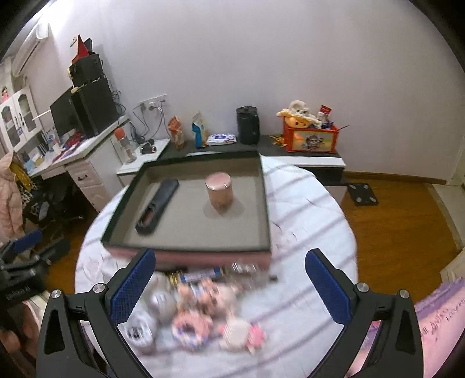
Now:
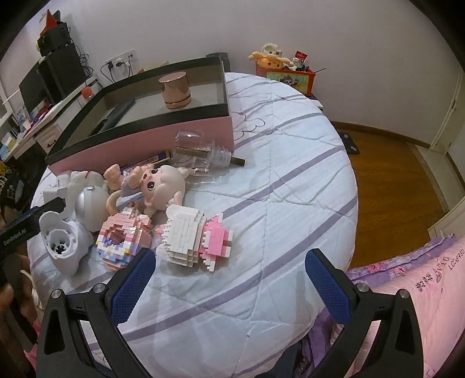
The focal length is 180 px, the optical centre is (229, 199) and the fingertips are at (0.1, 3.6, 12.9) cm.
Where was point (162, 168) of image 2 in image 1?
[222, 291]
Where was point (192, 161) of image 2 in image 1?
[241, 279]
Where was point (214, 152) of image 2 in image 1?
[257, 277]
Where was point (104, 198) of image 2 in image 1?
[174, 303]
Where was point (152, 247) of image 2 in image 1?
[212, 335]
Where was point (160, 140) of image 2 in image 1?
[216, 261]
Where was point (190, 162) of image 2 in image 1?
[239, 279]
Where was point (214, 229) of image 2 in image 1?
[255, 331]
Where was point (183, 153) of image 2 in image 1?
[234, 273]
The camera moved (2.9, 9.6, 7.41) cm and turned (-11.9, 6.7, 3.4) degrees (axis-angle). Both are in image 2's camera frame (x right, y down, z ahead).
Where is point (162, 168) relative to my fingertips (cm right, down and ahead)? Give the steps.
Match in image 1: (222, 291)
Lens distortion: too large to triangulate
Depth by eye ≈ 14.3 cm
Right of the camera ≈ -5.7 cm
Down from the camera ≈ -2.6 cm
Offset = (right, down, depth) - fingertips = (-5.7, -2.6, 14.3) - (0.1, 3.6, 12.9) = (-5.8, -6.2, 1.4) cm
Between the fingers? no
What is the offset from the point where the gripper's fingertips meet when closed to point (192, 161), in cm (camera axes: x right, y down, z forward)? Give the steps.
Match in image 1: (241, 279)
Lens distortion: too large to triangulate
Depth by eye ≈ 16.6 cm
Right of the camera = (x - centre x) · depth / focal length = (192 - 229) · 16.6 / 180 = -3.4 cm
Down from the camera = (y - centre y) · depth / focal length = (161 - 199) · 16.6 / 180 = -3.5 cm
Offset = (right, down, depth) - fingertips = (-3.4, -3.5, 16.6) - (0.1, 3.6, 12.9) = (-3.5, -7.1, 3.7) cm
Between the fingers? no
